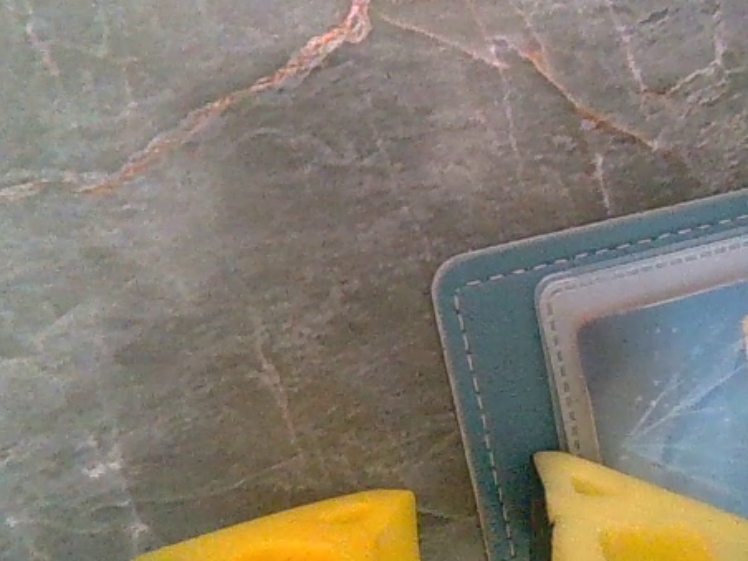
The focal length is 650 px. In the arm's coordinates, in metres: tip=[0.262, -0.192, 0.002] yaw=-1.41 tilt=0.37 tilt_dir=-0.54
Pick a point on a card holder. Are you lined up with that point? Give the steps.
Card holder: pixel (489, 348)
Where the gripper would land: (463, 489)
Error right in the picture ~ 0.005 m
Error up in the picture ~ 0.022 m
Picture right, in the arm's axes = (cos(yaw), sin(yaw)) = (cos(-1.41), sin(-1.41)) = (0.160, -0.987)
Picture up, in the arm's axes = (-sin(yaw), cos(yaw)) = (0.987, 0.160)
Move = error right * picture right + error up * picture up = 0.005 * (0.160, -0.987) + 0.022 * (0.987, 0.160) = (0.023, -0.001) m
New position = tip + move = (0.262, -0.192) + (0.023, -0.001) = (0.285, -0.193) m
Distance to move = sqrt(0.023**2 + (-0.001)**2) = 0.023 m
Lined up (within 0.02 m)? 0.023 >= 0.02, so no
